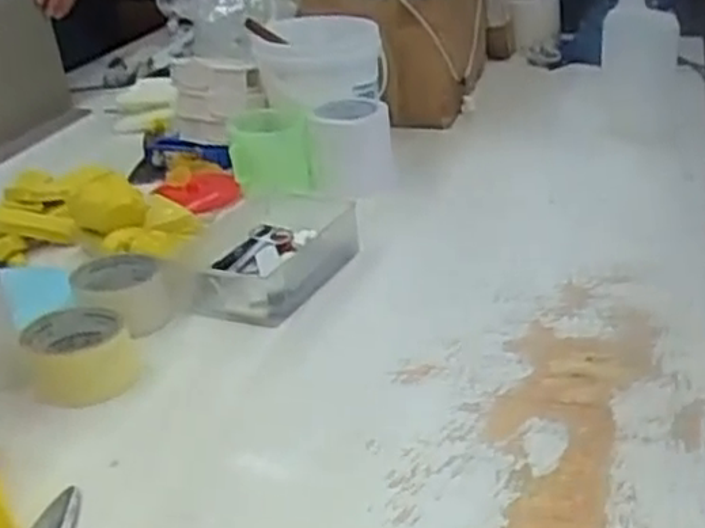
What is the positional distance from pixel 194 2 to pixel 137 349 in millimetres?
705

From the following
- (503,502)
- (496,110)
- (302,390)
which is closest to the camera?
(503,502)

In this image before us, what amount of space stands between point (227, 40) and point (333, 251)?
58.7cm

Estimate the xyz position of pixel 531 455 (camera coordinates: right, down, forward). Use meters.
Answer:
(0.144, 0.153, 0.678)

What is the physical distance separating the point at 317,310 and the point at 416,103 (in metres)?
0.595

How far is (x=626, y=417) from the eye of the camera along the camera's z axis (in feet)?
2.319

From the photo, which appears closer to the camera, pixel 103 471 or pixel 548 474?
pixel 548 474

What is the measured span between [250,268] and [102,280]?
16.0 cm

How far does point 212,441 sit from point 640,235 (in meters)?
0.720

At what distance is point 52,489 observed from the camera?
0.703 meters

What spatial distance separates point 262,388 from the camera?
813 mm

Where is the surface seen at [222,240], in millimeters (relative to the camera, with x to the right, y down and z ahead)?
(-146, -24, 1069)

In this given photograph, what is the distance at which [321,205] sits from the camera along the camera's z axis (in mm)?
1057

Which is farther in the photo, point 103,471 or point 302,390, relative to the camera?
point 302,390

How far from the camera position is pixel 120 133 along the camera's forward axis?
1.513 meters

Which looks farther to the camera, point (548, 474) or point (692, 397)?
point (692, 397)

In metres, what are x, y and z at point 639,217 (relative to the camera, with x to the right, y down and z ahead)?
(0.408, -0.068, 1.205)

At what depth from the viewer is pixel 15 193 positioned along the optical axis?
45.10 inches

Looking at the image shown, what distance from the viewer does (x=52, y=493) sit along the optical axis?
27.62 inches

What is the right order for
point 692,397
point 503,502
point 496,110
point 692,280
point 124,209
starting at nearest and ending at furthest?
1. point 503,502
2. point 692,397
3. point 124,209
4. point 692,280
5. point 496,110

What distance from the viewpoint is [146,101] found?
1537 millimetres

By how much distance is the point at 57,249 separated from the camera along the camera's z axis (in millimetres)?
1105

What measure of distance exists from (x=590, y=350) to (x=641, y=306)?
0.110 meters
